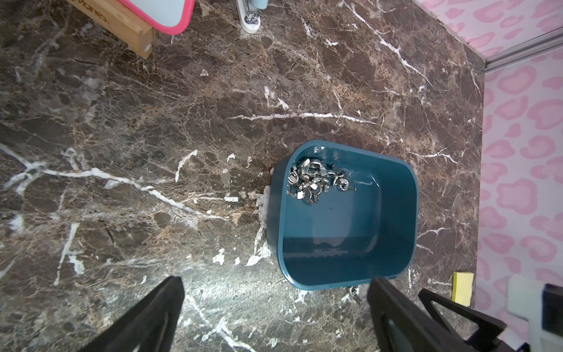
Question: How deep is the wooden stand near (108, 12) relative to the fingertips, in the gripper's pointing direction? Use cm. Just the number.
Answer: 13.3

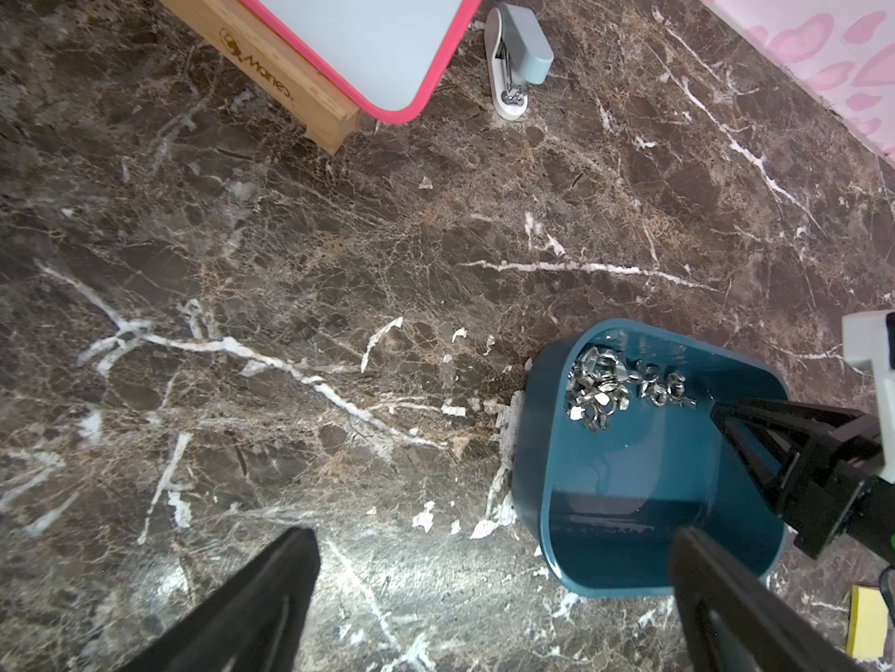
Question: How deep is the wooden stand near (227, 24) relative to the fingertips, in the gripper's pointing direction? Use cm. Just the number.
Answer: 14.8

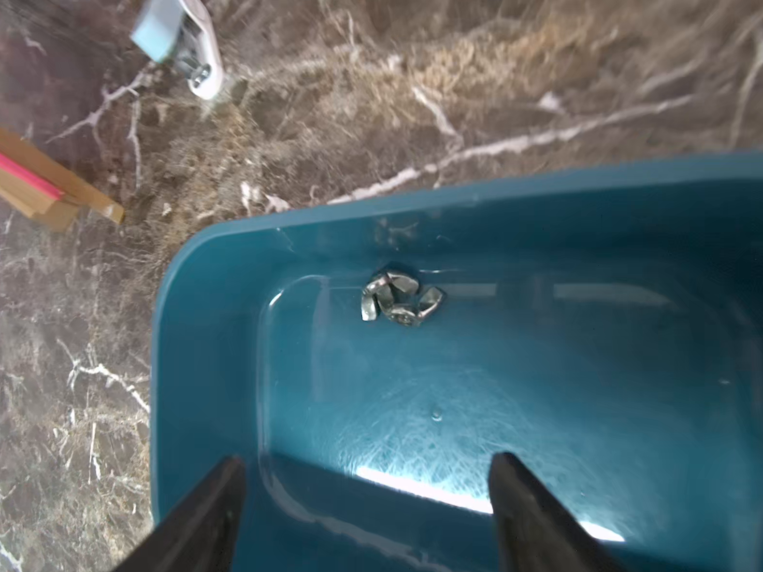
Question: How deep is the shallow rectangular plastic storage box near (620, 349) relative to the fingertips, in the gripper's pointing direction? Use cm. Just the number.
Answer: 4.3

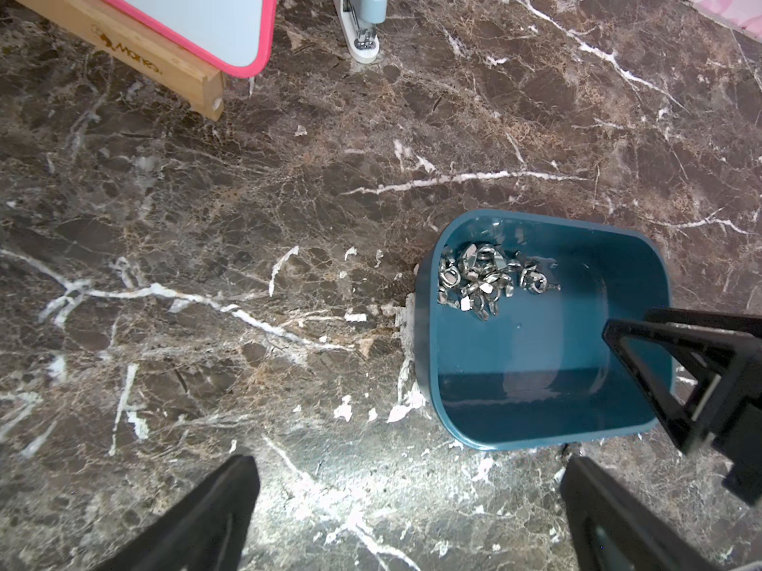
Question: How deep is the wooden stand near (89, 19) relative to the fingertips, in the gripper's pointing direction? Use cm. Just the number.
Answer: 15.9

